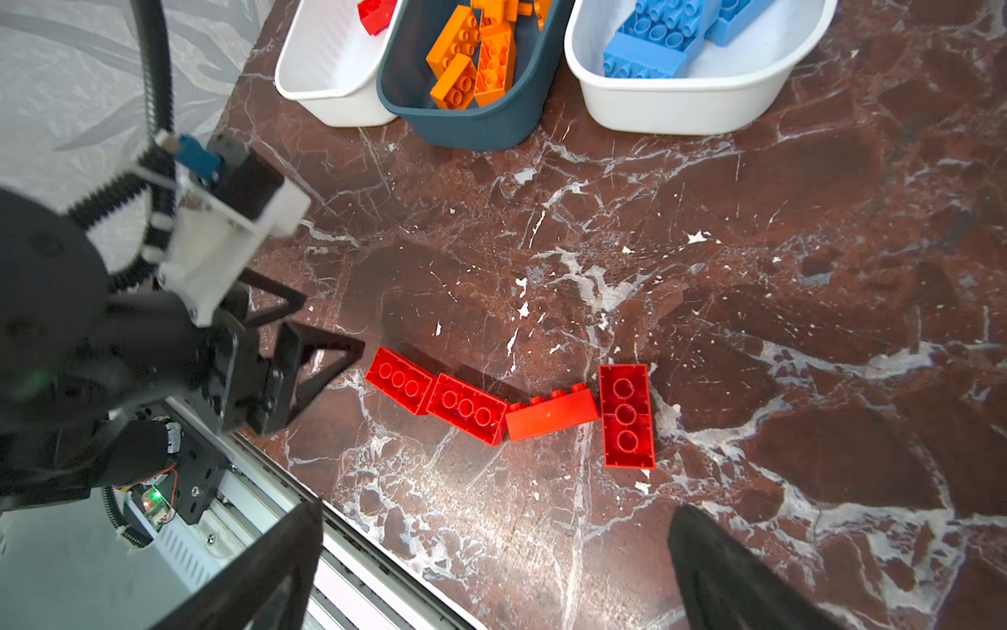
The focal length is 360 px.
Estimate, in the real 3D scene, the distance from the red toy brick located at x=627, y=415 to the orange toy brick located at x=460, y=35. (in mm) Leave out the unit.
376

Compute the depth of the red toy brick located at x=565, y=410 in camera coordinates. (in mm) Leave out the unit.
245

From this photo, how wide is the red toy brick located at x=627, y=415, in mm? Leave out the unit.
32

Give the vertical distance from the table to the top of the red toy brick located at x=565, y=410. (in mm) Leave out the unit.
32

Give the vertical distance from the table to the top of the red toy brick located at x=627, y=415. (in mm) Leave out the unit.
22

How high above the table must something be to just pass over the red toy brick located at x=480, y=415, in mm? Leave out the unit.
23

